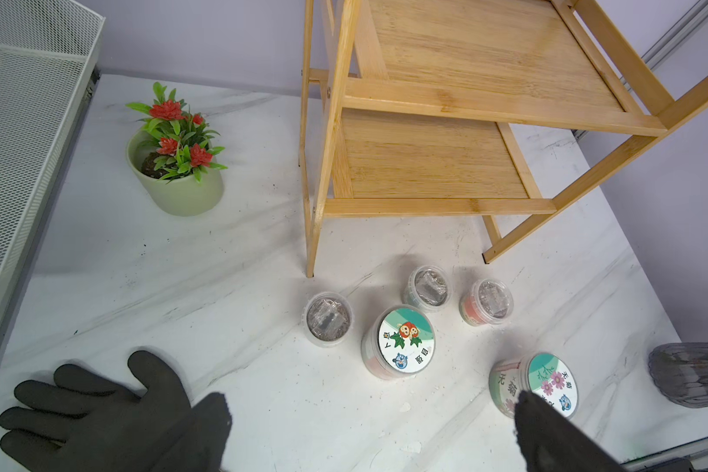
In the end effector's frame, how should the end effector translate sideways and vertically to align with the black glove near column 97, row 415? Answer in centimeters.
The gripper should go 30.2 centimeters left and 21.1 centimeters down.

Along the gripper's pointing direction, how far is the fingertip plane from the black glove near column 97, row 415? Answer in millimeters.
142 millimeters forward.

